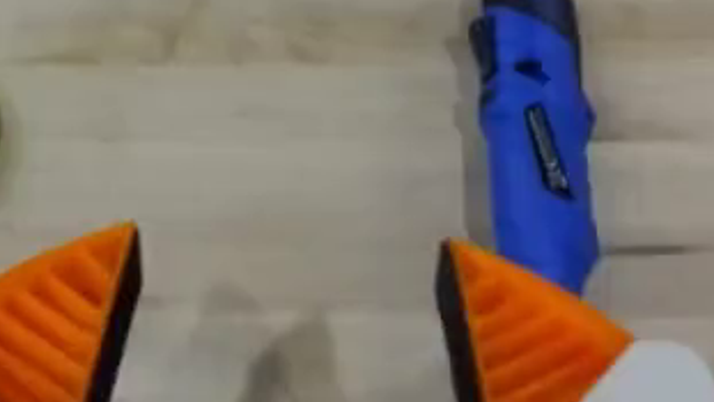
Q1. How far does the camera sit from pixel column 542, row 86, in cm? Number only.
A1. 42.1

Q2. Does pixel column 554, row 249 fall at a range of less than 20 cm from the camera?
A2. Nope.

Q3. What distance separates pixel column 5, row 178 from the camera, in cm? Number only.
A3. 43.8

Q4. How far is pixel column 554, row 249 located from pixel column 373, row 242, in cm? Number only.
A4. 9.1

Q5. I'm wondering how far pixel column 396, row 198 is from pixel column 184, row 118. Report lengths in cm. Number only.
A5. 12.2

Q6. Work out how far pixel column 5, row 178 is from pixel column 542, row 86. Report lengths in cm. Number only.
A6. 28.3

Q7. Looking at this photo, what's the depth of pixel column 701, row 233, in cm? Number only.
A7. 44.6

